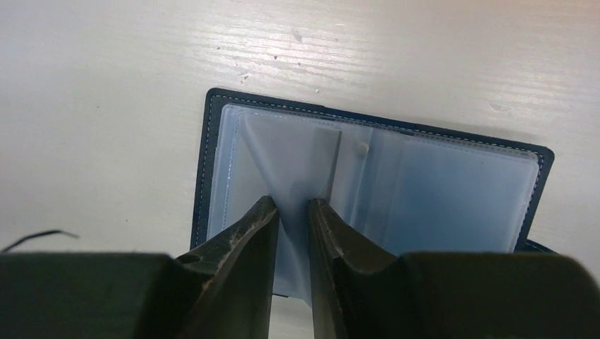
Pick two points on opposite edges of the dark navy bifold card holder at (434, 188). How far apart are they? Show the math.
Actual span ~ 16.9 cm
Edge pixels: (197, 182), (526, 239)
Span in the image = sqrt((526 - 197)**2 + (239 - 182)**2) = 334 px
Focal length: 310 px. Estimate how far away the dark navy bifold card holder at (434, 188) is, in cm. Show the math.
Depth = focal length * actual span / span in the image = 310 * 16.9 / 334 = 15.7 cm
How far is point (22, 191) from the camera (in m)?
0.174
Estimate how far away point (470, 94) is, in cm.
14.4
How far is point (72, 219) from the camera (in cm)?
17.5
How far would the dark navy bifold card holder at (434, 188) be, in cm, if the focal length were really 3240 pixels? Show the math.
Depth = focal length * actual span / span in the image = 3240 * 16.9 / 334 = 163.9 cm
